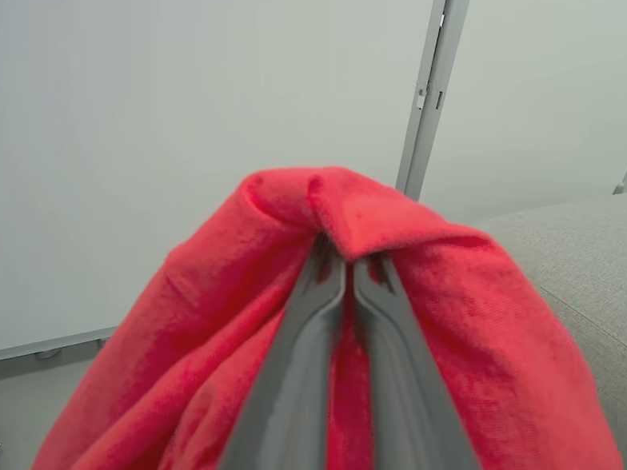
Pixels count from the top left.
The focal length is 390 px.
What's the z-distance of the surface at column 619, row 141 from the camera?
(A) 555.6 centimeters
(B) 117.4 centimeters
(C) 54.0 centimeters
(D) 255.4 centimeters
(B)
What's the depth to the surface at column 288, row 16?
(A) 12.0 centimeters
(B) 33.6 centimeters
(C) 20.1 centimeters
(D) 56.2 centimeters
(D)
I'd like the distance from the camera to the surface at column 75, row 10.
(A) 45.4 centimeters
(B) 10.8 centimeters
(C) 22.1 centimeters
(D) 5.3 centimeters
(A)
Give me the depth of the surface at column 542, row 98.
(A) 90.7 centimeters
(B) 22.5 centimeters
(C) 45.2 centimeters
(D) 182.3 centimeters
(A)
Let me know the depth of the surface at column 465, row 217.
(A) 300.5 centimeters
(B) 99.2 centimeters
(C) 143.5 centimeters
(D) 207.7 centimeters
(B)
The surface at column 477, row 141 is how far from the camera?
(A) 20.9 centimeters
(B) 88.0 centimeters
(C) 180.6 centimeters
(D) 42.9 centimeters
(B)
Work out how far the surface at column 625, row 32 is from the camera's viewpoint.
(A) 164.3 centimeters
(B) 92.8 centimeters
(B)
